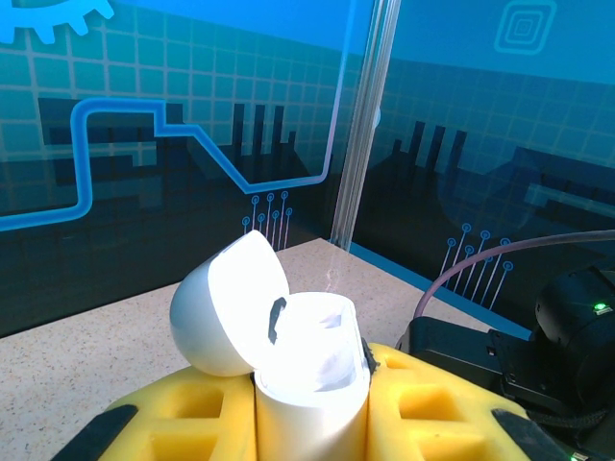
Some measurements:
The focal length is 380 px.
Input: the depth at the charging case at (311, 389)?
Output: 6.5 cm
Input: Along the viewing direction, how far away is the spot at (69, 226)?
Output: 48.2 cm
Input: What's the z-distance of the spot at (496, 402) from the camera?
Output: 6.2 cm
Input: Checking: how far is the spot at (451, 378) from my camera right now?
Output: 6.9 cm
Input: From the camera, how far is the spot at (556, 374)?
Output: 21.3 cm
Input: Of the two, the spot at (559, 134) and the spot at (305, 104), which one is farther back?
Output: The spot at (305, 104)
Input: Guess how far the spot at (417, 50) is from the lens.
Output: 71.4 cm
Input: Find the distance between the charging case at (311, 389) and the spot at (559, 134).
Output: 67.6 cm
